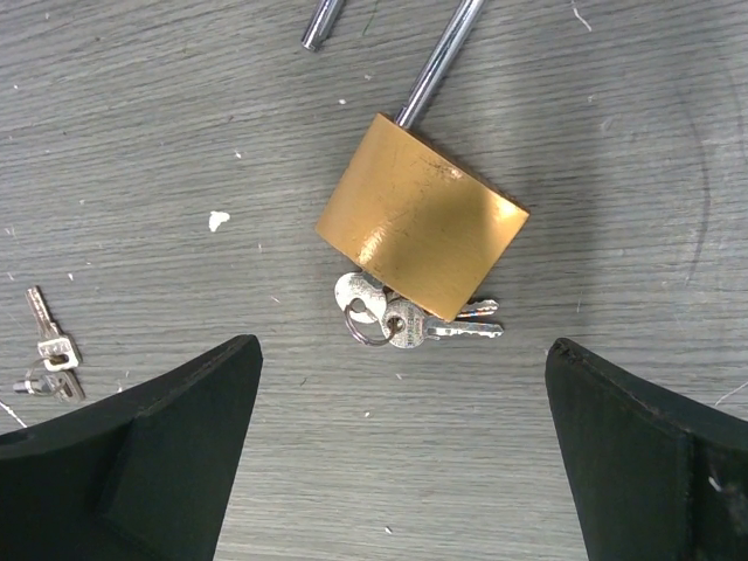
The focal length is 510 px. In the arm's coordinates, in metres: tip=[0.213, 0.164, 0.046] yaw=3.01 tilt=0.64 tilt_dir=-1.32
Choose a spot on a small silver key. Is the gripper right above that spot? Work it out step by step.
Small silver key: at (420, 326)
Where the gripper would land: (425, 310)
Error right in the image ≈ -0.002 m
Error up in the image ≈ -0.007 m
Image right, in the arm's axes = (cos(yaw), sin(yaw)) = (cos(3.01), sin(3.01)) = (-0.991, 0.131)
Image up, in the arm's axes = (-sin(yaw), cos(yaw)) = (-0.131, -0.991)
Move = error right × image right + error up × image up = -0.002 × (-0.991, 0.131) + (-0.007) × (-0.131, -0.991) = (0.003, 0.007) m
New position = tip + move = (0.213, 0.164) + (0.003, 0.007) = (0.216, 0.171) m
Distance to move = √(0.003² + 0.007²) = 0.008 m
Lined up (within 0.02 m)? 0.008 < 0.02, so yes
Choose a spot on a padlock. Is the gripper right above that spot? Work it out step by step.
Padlock: at (416, 219)
Where the gripper would land: (425, 310)
Error right in the image ≈ 0.000 m
Error up in the image ≈ 0.034 m
Image right, in the arm's axes = (cos(yaw), sin(yaw)) = (cos(3.01), sin(3.01)) = (-0.991, 0.131)
Image up, in the arm's axes = (-sin(yaw), cos(yaw)) = (-0.131, -0.991)
Move = error right × image right + error up × image up = 0.000 × (-0.991, 0.131) + 0.034 × (-0.131, -0.991) = (-0.004, -0.034) m
New position = tip + move = (0.213, 0.164) + (-0.004, -0.034) = (0.209, 0.130) m
Distance to move = √((-0.004)² + (-0.034)²) = 0.034 m
Lined up (within 0.02 m)? 0.034 ≥ 0.02, so no
